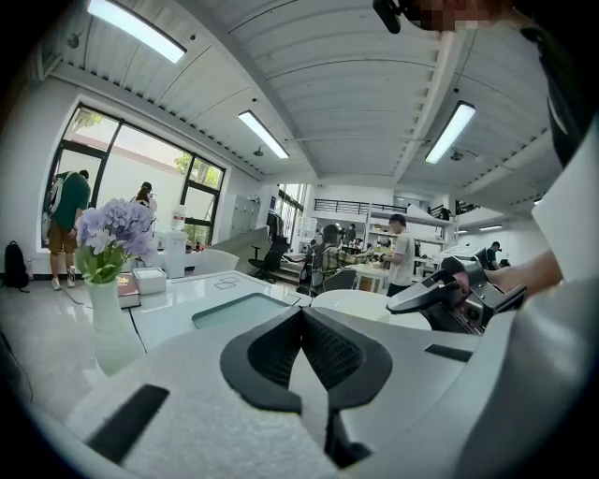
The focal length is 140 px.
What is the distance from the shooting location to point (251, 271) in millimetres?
3117

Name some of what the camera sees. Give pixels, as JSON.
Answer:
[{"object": "plate", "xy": [360, 303]}]

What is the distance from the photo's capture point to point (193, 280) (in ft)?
2.072

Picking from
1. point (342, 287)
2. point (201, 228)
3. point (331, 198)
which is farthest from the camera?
point (331, 198)

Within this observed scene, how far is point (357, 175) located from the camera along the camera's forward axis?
3.274 meters

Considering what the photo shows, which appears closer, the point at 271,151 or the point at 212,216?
the point at 271,151

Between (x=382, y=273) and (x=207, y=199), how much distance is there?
13.096 feet

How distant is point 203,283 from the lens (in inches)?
24.71

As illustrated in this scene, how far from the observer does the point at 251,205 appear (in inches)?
140.94

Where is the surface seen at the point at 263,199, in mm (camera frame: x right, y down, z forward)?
(-1206, -1279, 4562)

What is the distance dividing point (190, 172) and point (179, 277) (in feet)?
7.305

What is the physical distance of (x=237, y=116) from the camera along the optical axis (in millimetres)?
1822

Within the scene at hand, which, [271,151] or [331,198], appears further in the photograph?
[331,198]

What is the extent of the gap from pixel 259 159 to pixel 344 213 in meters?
3.841

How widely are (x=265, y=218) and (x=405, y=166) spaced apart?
4.193 metres

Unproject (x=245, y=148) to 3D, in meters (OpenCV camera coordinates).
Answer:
(-1.245, -2.078, 2.839)

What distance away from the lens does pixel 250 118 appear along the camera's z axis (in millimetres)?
1479

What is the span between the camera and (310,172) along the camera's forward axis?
3659mm
